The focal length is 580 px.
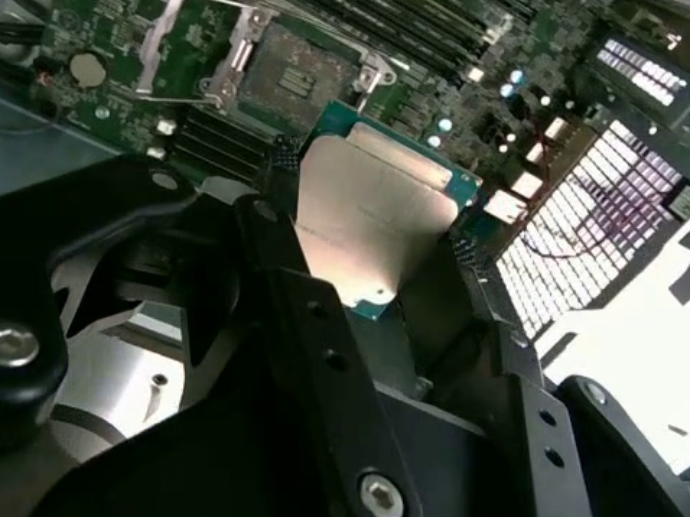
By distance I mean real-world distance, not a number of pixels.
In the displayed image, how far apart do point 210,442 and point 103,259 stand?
4.4 cm

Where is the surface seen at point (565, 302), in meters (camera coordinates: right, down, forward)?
(0.108, 0.022, 0.287)

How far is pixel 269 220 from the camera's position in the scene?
0.108m

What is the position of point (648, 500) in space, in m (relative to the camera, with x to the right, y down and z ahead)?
(0.048, 0.038, 0.092)

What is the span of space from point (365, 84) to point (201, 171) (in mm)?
119

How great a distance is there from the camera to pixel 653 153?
0.941 feet

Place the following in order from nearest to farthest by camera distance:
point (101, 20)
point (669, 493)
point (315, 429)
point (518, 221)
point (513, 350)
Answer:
point (315, 429) → point (669, 493) → point (513, 350) → point (101, 20) → point (518, 221)

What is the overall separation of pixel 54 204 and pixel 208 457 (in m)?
0.047

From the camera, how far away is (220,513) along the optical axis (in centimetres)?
6.0

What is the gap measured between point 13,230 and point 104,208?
0.016 m

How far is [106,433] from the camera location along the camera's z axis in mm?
384

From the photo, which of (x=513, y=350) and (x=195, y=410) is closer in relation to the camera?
(x=195, y=410)

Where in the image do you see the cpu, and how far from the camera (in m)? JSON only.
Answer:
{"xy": [368, 236], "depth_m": 0.150}

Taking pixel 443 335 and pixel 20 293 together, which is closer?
pixel 20 293

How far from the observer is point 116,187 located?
0.314ft

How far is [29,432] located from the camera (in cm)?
6.2

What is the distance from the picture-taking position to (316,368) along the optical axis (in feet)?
0.246

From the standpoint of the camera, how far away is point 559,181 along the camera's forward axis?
0.349 metres
